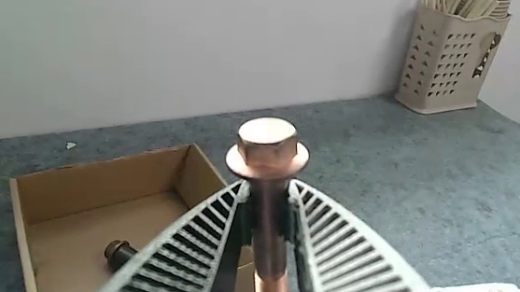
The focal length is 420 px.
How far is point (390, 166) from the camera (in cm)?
51.7
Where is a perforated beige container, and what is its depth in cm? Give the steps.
Location: (453, 49)
Edges: (439, 111), (462, 19)
Size in the image = √((462 - 439)² + (111 - 19)²) = 95 px
Real size ≈ 15.0 cm
Distance = focal length × real size / size in the image = 420 × 15.0 / 95 = 66.3 cm
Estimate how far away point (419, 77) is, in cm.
64.8
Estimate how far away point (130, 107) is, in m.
0.500
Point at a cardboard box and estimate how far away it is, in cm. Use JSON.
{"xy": [73, 209], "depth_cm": 36.4}
